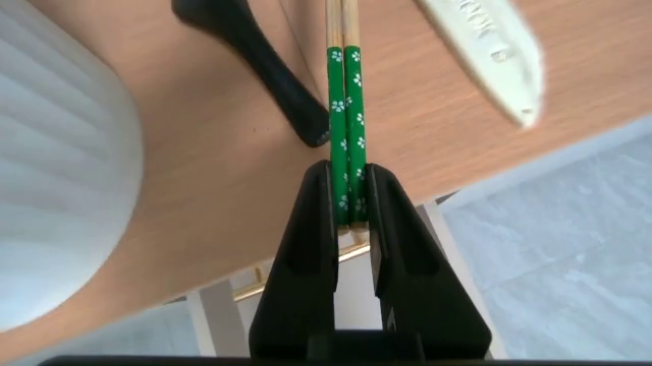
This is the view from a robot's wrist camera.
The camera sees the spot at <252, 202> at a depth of 18.0 cm.
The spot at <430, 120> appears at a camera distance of 18.4 cm.
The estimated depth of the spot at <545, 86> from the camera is 18.6 cm.
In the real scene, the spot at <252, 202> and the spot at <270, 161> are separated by 2.5 cm, point to point.
